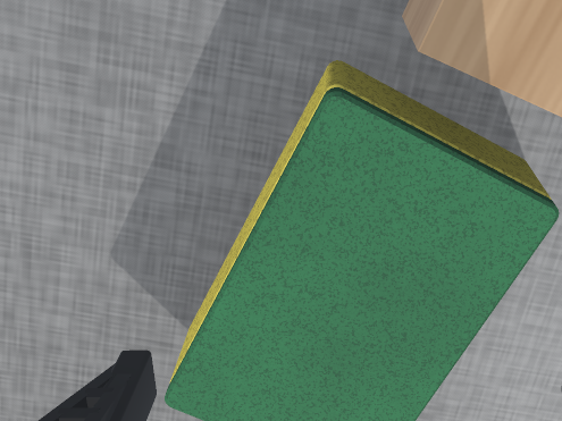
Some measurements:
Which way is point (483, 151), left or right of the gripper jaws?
right
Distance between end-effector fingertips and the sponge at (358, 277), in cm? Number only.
4.9
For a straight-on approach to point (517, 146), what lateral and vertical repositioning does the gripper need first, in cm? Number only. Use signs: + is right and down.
[5.0, -2.0]
